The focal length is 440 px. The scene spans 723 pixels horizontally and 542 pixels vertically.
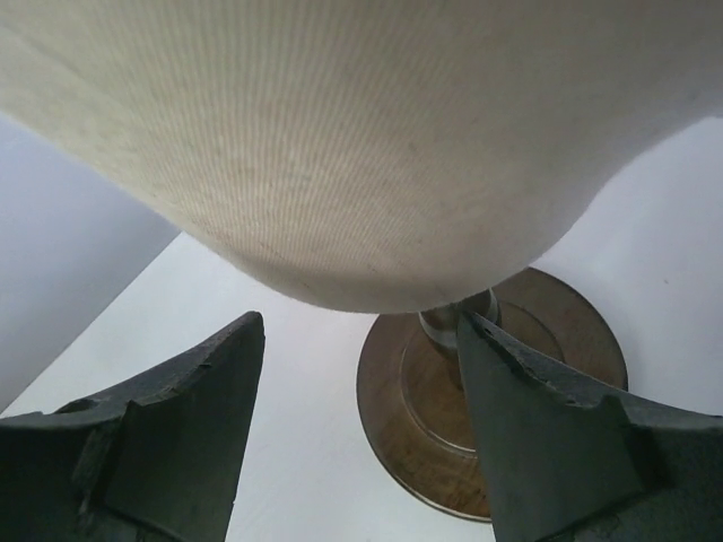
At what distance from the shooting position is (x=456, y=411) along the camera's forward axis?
24.6 centimetres

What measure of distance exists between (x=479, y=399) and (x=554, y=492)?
4.6cm

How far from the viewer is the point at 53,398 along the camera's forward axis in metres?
0.39

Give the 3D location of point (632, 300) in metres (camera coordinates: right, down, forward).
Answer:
(0.165, 0.019, 0.271)

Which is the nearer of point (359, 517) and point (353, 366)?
point (359, 517)

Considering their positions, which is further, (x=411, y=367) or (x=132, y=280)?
(x=132, y=280)

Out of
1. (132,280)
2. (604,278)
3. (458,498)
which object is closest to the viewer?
(458,498)

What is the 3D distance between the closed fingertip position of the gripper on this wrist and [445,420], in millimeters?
127

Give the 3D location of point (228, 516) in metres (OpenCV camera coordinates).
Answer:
(-0.035, 0.063, 0.112)

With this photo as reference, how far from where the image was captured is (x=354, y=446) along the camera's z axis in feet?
0.92

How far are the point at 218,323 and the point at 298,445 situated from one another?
130 mm

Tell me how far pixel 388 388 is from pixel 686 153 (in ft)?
0.88

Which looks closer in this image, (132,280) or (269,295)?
(269,295)

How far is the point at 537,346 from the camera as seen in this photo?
0.25 metres

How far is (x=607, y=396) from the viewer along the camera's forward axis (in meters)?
0.08

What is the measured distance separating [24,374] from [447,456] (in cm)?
44.1

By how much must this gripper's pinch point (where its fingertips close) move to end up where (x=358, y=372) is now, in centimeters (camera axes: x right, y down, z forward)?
(-0.2, 4.9, 13.7)

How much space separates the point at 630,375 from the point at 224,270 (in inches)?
12.65

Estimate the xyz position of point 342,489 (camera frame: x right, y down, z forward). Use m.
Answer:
(-0.014, 0.135, 0.270)

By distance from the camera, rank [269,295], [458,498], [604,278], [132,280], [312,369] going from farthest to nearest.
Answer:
[132,280] > [269,295] > [312,369] > [604,278] > [458,498]

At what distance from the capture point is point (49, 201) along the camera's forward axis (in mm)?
404

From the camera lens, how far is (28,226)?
0.40 metres

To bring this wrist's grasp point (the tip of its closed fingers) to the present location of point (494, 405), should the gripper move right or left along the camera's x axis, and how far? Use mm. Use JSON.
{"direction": "right", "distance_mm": 34}

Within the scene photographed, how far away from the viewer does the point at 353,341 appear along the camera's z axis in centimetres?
31.9

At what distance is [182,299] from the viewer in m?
0.40

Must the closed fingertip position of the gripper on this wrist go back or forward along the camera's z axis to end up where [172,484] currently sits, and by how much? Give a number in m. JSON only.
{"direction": "back", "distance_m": 0.072}

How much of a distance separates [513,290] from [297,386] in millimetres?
162
